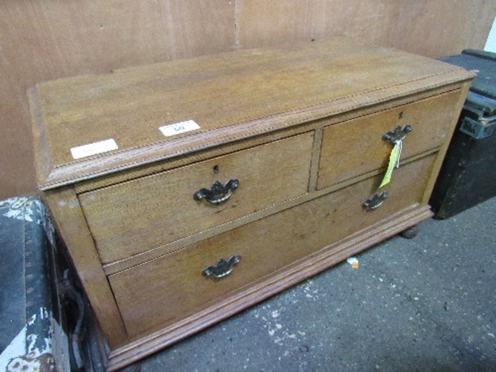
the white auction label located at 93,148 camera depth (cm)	84.5
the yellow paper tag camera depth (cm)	116.6
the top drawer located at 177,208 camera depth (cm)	93.6
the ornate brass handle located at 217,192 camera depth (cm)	95.0
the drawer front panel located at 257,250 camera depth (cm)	113.5
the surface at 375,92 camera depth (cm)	104.9
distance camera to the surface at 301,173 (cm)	105.8
